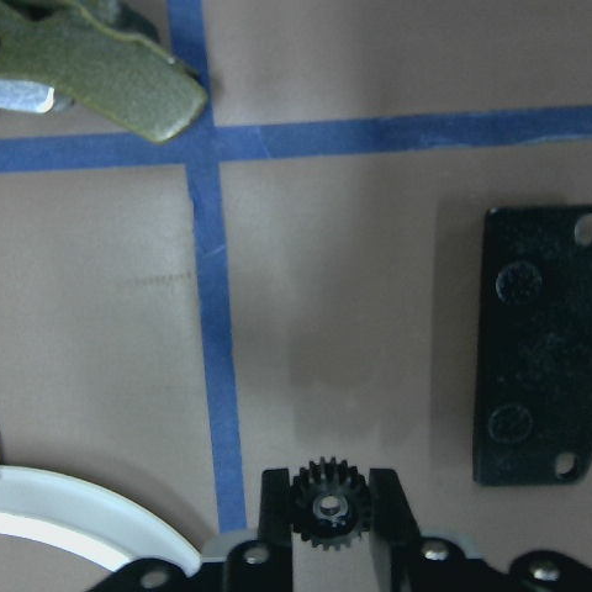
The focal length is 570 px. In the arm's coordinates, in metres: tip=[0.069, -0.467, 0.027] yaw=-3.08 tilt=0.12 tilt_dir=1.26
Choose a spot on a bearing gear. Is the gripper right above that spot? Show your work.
Bearing gear: pixel (332, 500)
Spot straight below the gripper: (328, 503)
Gap right in the image ≈ 0.001 m
Gap up in the image ≈ 0.003 m
Image right, in the arm's axes = (cos(yaw), sin(yaw)) = (cos(-3.08), sin(-3.08)) = (-0.998, -0.062)
Image up, in the arm's axes = (-sin(yaw), cos(yaw)) = (0.062, -0.998)
Move = gap right × image right + gap up × image up = 0.001 × (-0.998, -0.062) + 0.003 × (0.062, -0.998) = (-0.001, -0.003) m
Target = tip + move = (0.069, -0.467) + (-0.001, -0.003) = (0.068, -0.470) m
Distance to move = √((-0.001)² + (-0.003)²) = 0.003 m
Lined up (within 0.02 m)? 0.003 < 0.02, so yes
